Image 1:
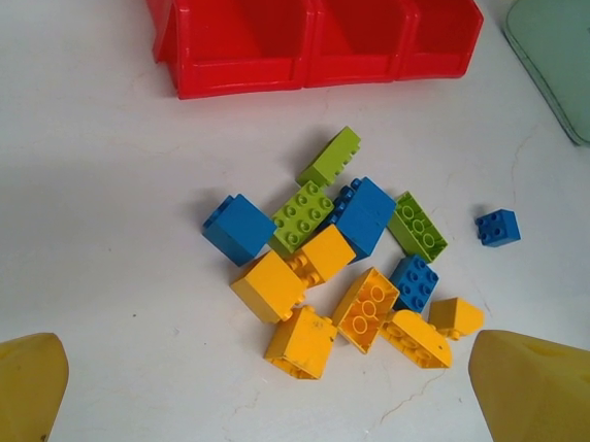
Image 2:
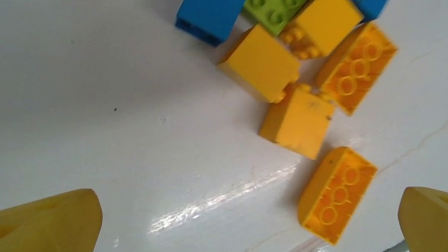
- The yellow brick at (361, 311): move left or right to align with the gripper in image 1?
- left
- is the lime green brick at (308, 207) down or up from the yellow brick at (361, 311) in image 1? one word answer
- up
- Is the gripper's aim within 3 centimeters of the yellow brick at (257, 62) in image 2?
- yes
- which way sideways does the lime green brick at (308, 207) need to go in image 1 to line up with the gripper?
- left
